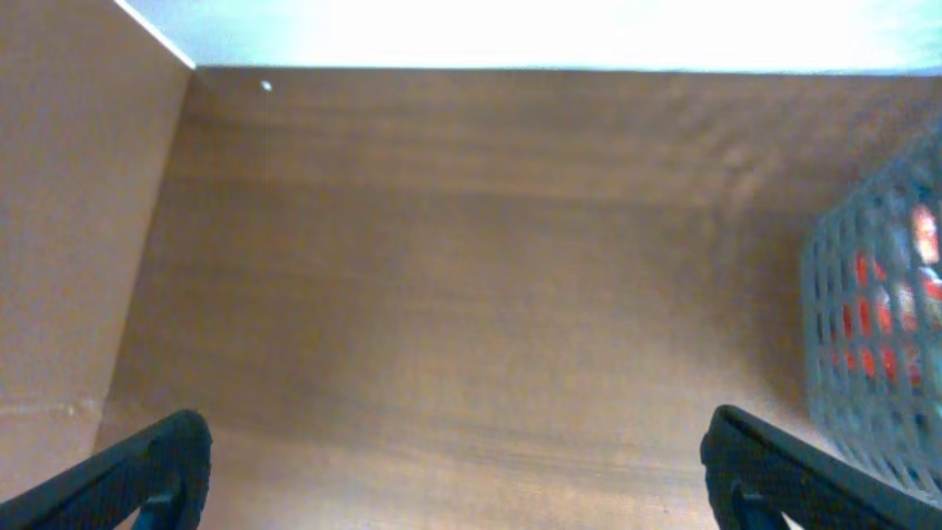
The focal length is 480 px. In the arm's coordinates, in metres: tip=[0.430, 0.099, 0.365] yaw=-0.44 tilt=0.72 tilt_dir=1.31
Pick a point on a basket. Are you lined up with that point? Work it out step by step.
Basket: at (872, 284)
Where the gripper would land if lowered straight down: (531, 397)
Error right in the image ≈ 0.243 m
Error up in the image ≈ 0.081 m
Image right, in the arm's axes = (cos(yaw), sin(yaw)) = (cos(-0.44), sin(-0.44)) = (0.905, -0.426)
Image up, in the arm's axes = (-sin(yaw), cos(yaw)) = (0.426, 0.905)
Move = error right * image right + error up * image up = 0.243 * (0.905, -0.426) + 0.081 * (0.426, 0.905) = (0.254, -0.030) m
Goal = tip + move = (0.430, 0.099) + (0.254, -0.030) = (0.684, 0.069) m
Length of the move = sqrt(0.254^2 + (-0.030)^2) = 0.256 m
Lined up (within 0.02 m)? 0.256 >= 0.02, so no
